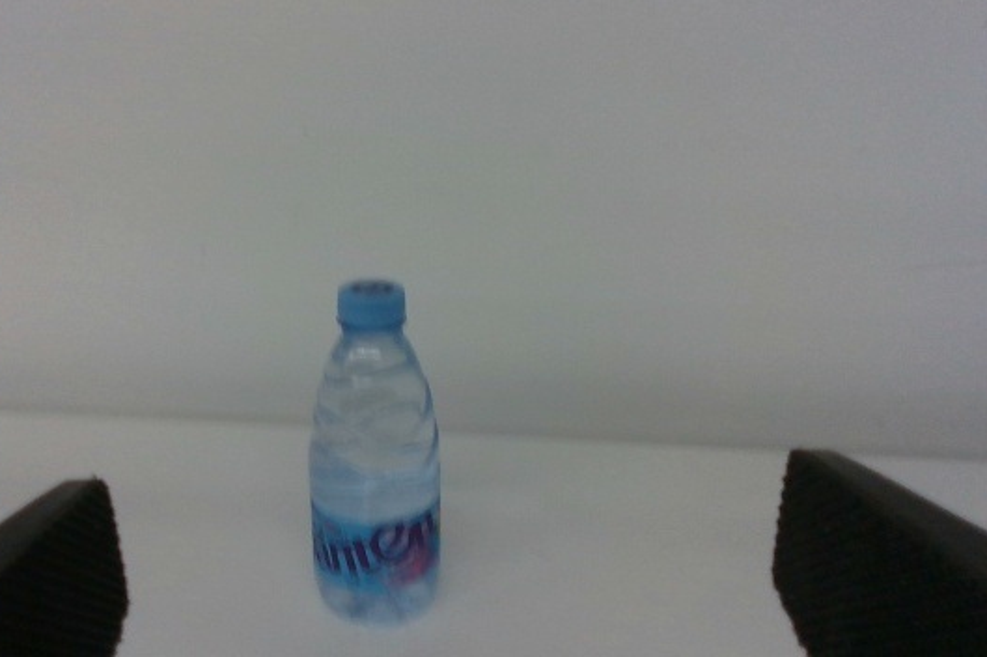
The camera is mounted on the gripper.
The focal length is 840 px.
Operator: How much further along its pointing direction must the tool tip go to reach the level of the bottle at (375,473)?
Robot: 23.2 centimeters
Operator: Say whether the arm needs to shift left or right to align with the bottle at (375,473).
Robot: Left
